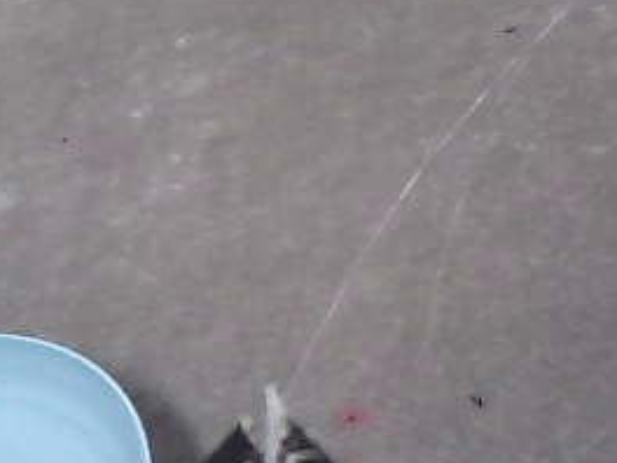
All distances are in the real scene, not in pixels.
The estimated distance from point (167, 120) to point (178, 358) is 19 cm.
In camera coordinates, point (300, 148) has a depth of 46 cm.
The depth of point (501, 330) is 33 cm.
